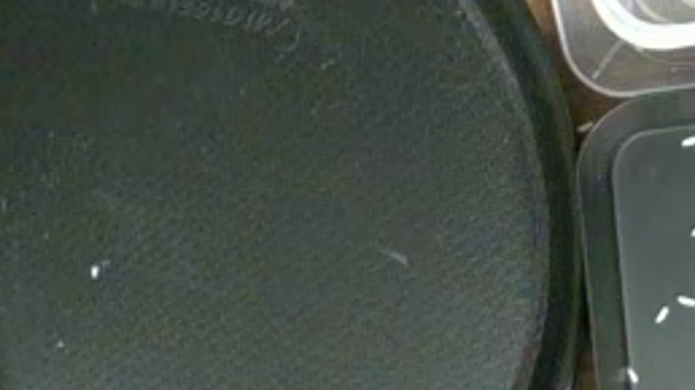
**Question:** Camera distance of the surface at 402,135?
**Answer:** around 33.9 centimetres

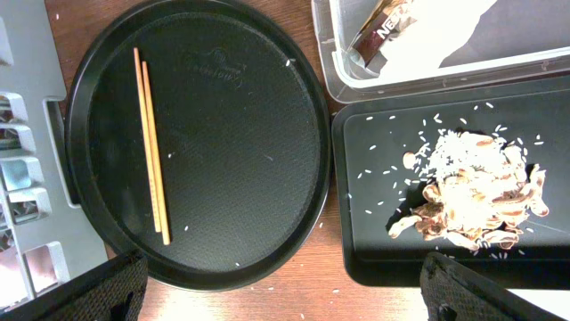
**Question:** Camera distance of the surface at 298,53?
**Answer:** around 30.6 centimetres

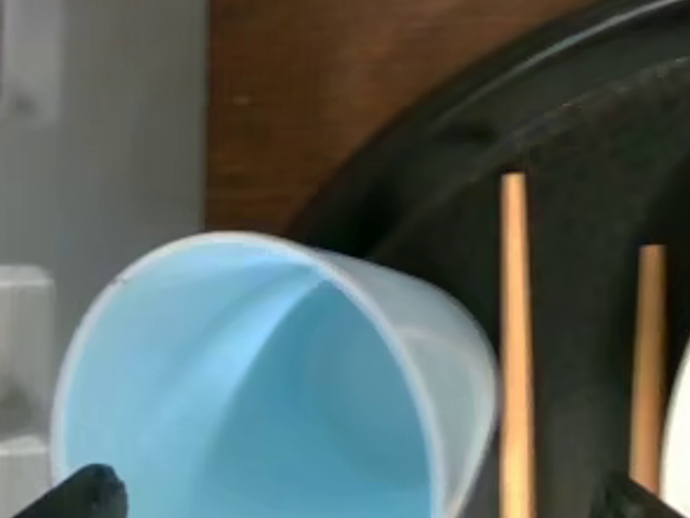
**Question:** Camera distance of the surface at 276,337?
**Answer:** around 19.1 centimetres

